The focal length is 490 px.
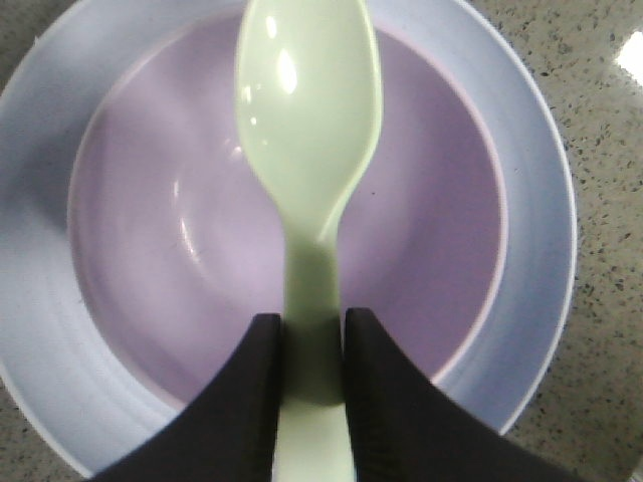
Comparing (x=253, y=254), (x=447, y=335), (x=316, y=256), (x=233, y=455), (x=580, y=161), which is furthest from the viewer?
(x=580, y=161)

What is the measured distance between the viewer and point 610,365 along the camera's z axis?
0.221 m

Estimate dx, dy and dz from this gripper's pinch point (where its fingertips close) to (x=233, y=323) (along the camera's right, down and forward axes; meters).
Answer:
(-0.029, 0.009, 0.062)

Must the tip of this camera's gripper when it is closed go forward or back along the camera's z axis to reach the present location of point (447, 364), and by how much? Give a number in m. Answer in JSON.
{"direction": "forward", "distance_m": 0.042}

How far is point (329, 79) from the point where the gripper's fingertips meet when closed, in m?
0.066

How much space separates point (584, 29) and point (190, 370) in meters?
0.222

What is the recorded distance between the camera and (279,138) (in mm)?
127

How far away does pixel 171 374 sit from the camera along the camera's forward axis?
15.4 centimetres

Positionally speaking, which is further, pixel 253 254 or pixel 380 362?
pixel 253 254

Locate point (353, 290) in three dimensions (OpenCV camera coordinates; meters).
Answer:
(0.017, 0.028, 0.196)

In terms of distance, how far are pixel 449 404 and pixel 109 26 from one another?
16.6 centimetres

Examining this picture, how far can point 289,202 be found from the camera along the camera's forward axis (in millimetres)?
125

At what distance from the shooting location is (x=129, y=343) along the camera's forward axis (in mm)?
160

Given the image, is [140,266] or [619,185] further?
[619,185]

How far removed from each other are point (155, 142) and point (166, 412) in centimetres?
10.0

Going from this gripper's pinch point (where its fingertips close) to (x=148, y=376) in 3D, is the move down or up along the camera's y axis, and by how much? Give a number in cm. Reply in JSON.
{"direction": "down", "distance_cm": 1.9}

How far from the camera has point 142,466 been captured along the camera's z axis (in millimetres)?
61

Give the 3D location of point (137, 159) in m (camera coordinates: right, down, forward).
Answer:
(-0.060, -0.021, 0.170)

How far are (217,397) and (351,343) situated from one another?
3.1cm

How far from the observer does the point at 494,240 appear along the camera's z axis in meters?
0.167

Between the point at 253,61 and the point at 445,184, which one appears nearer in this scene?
the point at 253,61

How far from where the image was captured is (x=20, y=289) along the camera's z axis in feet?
0.579

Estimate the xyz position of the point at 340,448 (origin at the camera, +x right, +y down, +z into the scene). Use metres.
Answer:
(0.006, 0.048, 0.105)

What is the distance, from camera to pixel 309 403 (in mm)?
107

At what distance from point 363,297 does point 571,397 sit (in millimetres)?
107

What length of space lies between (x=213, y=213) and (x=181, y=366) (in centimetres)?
5.7

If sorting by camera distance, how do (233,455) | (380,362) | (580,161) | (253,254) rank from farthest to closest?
(580,161), (253,254), (380,362), (233,455)
